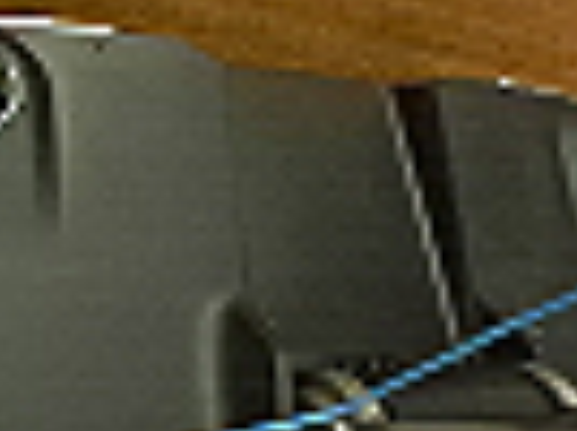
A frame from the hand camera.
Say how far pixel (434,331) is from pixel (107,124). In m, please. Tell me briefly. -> Straight-line distance, pixel (434,331) to pixel (107,124): 0.296 m.
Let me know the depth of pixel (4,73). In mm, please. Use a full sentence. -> In this image, the depth of pixel (4,73) is roughly 471 mm.
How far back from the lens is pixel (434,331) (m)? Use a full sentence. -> Pixel (434,331) lies at roughly 0.616 m from the camera.
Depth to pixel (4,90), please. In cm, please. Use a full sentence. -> The depth of pixel (4,90) is 46.8 cm.
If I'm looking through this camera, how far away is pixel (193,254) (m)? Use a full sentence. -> Seen from the camera, pixel (193,254) lies at a depth of 0.500 m.
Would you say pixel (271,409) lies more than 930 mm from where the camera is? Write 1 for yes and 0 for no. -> 0
